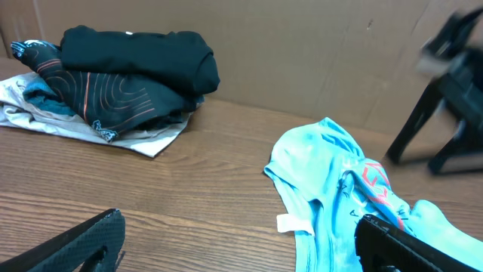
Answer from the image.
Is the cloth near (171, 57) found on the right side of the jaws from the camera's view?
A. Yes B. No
B
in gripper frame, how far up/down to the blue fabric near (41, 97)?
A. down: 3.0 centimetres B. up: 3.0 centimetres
A
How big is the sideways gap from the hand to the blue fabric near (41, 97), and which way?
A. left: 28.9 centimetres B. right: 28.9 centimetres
A
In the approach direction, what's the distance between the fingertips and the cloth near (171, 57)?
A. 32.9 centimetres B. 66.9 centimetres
A
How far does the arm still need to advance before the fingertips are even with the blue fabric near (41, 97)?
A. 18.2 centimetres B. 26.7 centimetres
B
